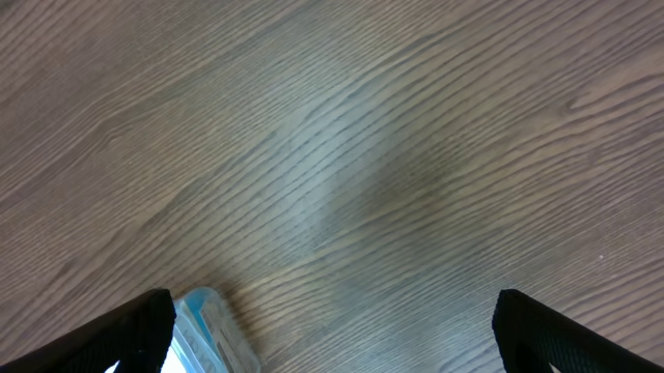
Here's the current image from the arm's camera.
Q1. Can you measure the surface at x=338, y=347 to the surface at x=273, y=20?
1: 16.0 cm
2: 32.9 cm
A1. 2

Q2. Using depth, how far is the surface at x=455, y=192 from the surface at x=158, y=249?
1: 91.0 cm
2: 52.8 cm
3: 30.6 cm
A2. 3

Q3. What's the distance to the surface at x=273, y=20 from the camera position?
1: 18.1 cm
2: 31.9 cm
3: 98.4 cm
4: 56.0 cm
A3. 2

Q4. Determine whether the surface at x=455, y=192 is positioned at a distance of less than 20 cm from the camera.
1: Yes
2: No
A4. 2

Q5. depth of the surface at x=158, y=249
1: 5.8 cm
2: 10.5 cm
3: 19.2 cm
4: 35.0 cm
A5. 4

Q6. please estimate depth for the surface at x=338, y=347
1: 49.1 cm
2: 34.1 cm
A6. 2

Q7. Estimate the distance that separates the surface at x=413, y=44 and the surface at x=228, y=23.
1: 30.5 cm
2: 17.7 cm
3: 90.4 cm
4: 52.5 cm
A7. 2

